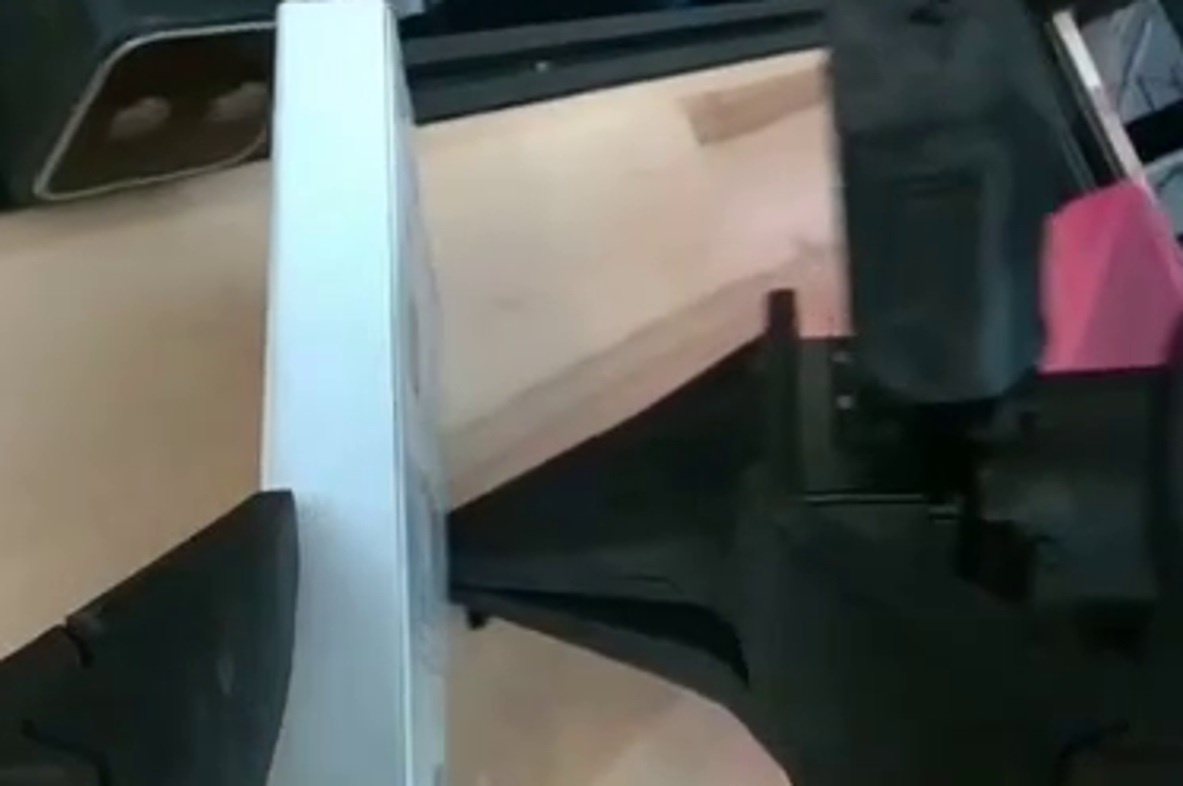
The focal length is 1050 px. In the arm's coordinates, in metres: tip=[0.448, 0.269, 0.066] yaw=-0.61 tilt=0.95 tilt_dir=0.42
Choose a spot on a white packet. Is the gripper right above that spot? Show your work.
White packet: at (353, 378)
Where the gripper would land: (227, 640)
Offset right in the picture ≈ -0.018 m, after correcting for the viewing angle (in raw pixels, the point is right of the landing spot)
Offset up in the picture ≈ 0.018 m
Picture right, in the arm's axes = (cos(yaw), sin(yaw)) = (cos(-0.61), sin(-0.61)) = (0.820, -0.573)
Picture up, in the arm's axes = (-sin(yaw), cos(yaw)) = (0.573, 0.820)
Move = offset right × picture right + offset up × picture up = -0.018 × (0.820, -0.573) + 0.018 × (0.573, 0.820) = (-0.004, 0.025) m
Goal = tip + move = (0.448, 0.269) + (-0.004, 0.025) = (0.444, 0.294) m
Distance to move = √((-0.004)² + 0.025²) = 0.025 m
Lined up (within 0.02 m)? 0.025 ≥ 0.02, so no
